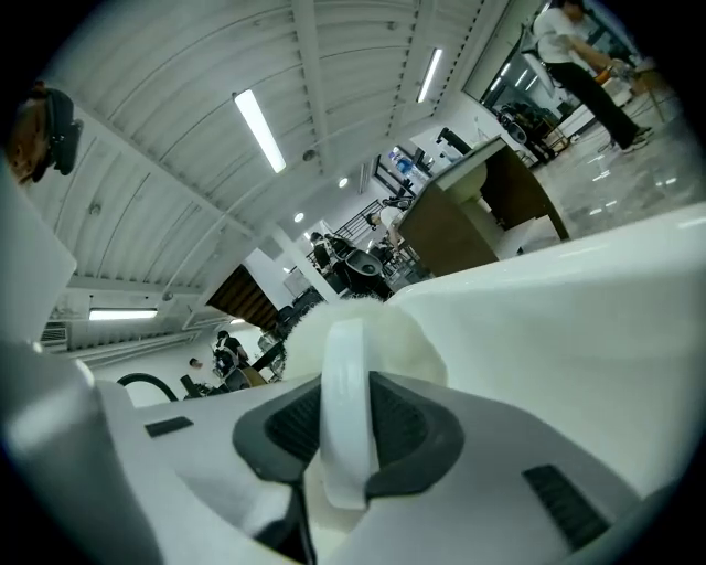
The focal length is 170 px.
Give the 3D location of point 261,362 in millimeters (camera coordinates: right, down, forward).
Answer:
(-1341, 1107, 2169)

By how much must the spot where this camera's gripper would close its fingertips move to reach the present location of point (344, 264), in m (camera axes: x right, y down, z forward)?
(-0.105, -0.341, 2.008)

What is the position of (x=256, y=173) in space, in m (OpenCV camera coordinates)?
(-1.407, -1.643, 1.968)

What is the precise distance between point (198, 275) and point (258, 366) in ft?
6.849

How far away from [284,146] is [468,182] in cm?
251.9

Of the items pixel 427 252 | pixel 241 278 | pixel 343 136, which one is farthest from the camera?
pixel 241 278

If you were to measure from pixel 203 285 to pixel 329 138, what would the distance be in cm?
348.4

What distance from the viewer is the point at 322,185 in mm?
2995

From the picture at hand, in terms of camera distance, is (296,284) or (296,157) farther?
(296,284)

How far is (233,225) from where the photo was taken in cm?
220.5

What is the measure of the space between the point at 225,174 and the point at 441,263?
2613 millimetres

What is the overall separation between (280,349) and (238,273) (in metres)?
2.151

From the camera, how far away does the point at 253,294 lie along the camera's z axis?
3.733m

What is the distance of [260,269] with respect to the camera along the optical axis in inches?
138.01

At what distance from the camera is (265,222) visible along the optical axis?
9.256ft

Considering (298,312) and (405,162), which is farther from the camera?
(298,312)

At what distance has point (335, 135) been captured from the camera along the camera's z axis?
2129 mm

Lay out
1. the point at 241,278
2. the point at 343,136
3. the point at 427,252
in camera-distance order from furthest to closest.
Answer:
the point at 241,278, the point at 343,136, the point at 427,252

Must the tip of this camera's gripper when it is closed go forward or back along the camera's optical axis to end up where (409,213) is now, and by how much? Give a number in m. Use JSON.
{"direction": "forward", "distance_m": 0.611}

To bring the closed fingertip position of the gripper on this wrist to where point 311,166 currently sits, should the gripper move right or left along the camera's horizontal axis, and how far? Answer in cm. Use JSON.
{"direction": "left", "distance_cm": 74.7}

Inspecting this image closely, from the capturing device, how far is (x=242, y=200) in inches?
76.55

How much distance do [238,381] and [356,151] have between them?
14.749ft

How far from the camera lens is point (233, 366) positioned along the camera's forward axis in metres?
1.792

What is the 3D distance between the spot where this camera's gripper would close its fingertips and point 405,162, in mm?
783

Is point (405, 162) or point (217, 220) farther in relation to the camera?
point (217, 220)

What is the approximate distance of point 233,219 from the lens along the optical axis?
6.953 feet

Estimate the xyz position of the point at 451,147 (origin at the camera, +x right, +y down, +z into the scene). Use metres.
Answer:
(0.438, -0.624, 0.558)
